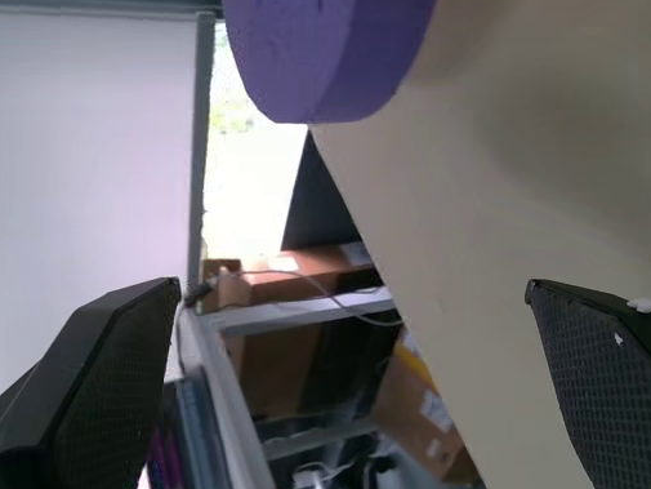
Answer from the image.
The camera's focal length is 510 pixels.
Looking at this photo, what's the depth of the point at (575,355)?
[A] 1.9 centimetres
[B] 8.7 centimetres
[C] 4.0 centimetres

B

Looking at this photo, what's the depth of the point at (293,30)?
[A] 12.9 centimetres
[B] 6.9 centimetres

A

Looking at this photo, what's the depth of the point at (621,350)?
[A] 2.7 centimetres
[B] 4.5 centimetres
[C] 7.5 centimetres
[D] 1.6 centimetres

C

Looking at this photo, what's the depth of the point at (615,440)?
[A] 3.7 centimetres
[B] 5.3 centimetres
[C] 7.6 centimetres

C

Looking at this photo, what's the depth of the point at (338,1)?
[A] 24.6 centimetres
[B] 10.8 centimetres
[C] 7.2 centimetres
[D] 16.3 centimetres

B

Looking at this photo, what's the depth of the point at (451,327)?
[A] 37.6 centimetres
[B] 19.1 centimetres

B

